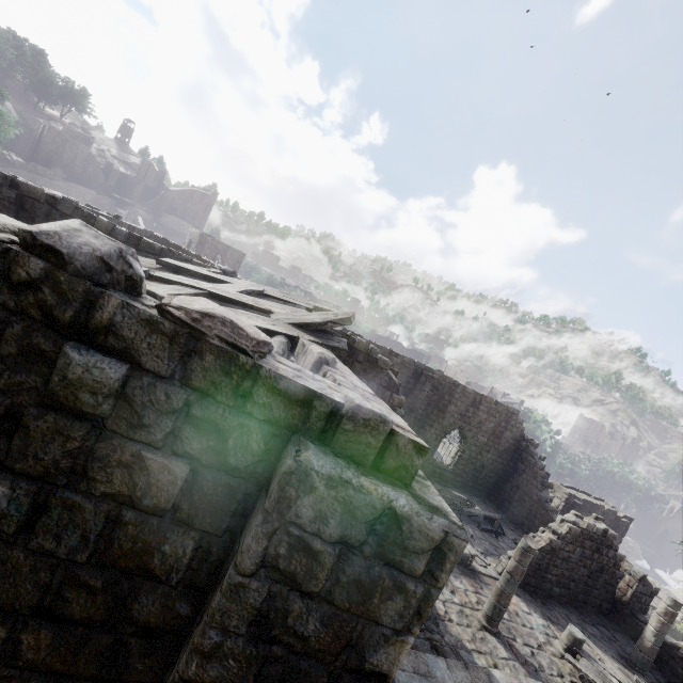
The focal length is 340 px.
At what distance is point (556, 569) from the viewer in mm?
15320

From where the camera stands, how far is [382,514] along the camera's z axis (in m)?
2.05

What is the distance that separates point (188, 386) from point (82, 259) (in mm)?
915

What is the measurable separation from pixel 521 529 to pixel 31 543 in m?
27.0

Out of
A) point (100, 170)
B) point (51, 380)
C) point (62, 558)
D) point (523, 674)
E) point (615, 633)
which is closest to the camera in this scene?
point (51, 380)

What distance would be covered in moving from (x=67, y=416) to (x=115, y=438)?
0.28m

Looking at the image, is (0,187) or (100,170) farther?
(100,170)

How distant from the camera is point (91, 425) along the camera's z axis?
2002 mm

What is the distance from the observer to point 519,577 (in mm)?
11469

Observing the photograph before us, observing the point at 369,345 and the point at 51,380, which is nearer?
the point at 51,380

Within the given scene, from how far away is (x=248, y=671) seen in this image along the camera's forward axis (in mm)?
2014

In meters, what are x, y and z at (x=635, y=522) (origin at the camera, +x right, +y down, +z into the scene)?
(67.10, 41.28, 77.94)

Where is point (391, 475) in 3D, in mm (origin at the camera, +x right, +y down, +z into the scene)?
(350, 945, 2410)

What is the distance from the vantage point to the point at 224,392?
6.95 feet

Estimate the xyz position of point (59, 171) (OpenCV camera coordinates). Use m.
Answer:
(-48.38, -29.17, 58.53)

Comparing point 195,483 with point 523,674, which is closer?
point 195,483

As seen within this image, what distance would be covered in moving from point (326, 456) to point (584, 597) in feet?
69.0

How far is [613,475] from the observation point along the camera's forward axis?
232ft

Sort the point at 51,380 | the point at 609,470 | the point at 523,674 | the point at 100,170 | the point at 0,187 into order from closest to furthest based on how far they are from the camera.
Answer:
1. the point at 51,380
2. the point at 0,187
3. the point at 523,674
4. the point at 100,170
5. the point at 609,470

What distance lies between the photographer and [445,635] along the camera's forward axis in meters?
10.5

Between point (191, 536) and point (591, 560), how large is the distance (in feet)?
66.3

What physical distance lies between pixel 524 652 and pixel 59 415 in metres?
15.7

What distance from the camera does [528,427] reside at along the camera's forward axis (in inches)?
2608
